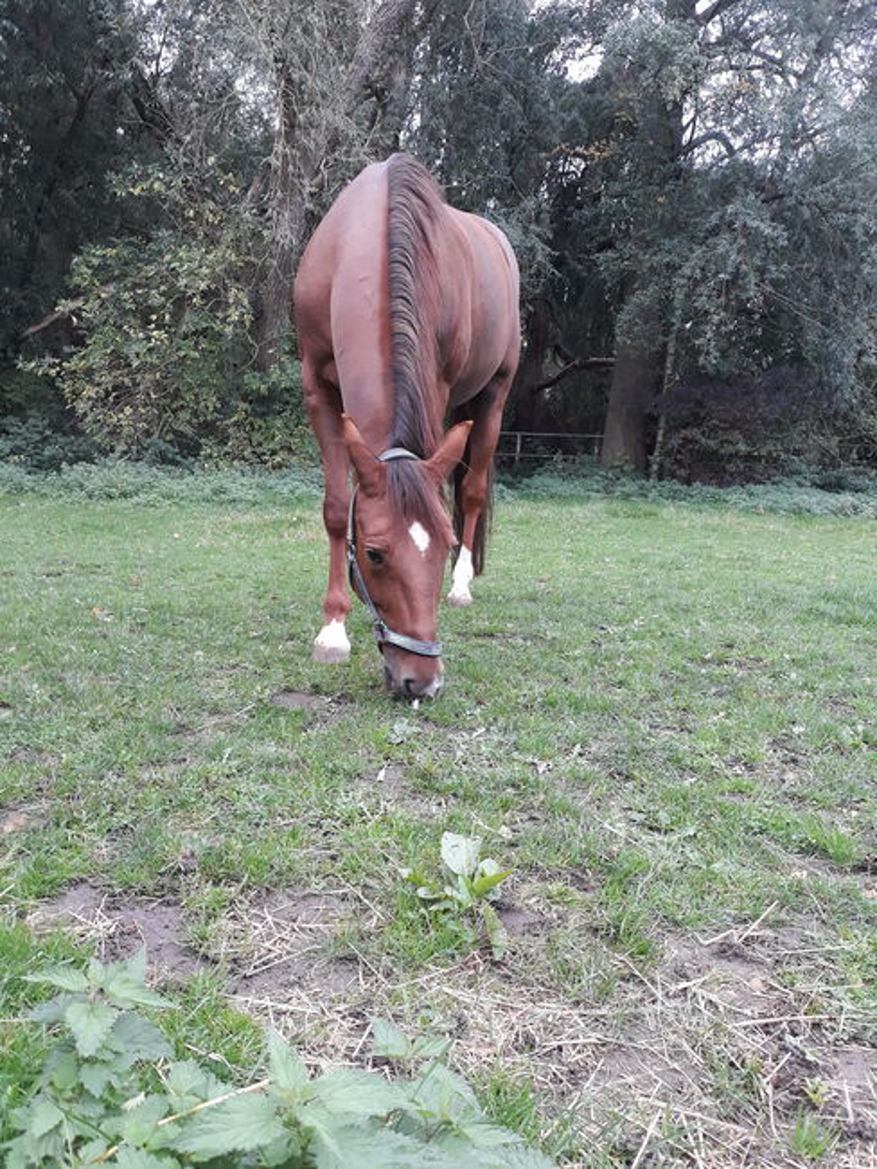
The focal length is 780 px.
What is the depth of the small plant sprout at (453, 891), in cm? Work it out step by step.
Edge pixels: (408, 870), (499, 961)
True size ≈ 30.9 cm
Size in pixels = √((499 - 408)² + (961 - 870)²) = 129 px
Depth = focal length · true size / size in pixels = 780 · 30.9 / 129 = 186.8 cm
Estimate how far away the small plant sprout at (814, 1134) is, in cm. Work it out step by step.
Edge pixels: (787, 1138), (835, 1138)
True size ≈ 7.9 cm
Size in pixels = 835 - 787 = 48 px
Depth = focal length · true size / size in pixels = 780 · 7.9 / 48 = 128.4 cm
